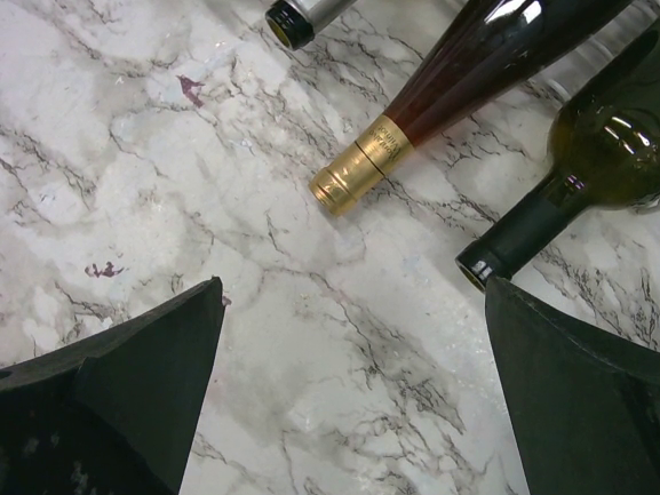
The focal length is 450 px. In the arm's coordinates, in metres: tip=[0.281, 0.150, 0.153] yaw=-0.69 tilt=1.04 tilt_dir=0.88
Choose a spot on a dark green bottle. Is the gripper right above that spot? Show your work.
Dark green bottle: pixel (638, 126)
Where the gripper would land: (361, 299)
Gap right in the image ≈ 0.145 m
Gap up in the image ≈ 0.085 m
Image right, in the arm's axes = (cos(yaw), sin(yaw)) = (cos(-0.69), sin(-0.69)) = (0.771, -0.637)
Image up, in the arm's axes = (-sin(yaw), cos(yaw)) = (0.637, 0.771)
Move = gap right · image right + gap up · image up = 0.145 · (0.771, -0.637) + 0.085 · (0.637, 0.771) = (0.166, -0.027) m
Goal = tip + move = (0.281, 0.150) + (0.166, -0.027) = (0.447, 0.123) m
Distance to move = √(0.166² + (-0.027)²) = 0.168 m
Lined up (within 0.02 m)? 0.168 ≥ 0.02, so no
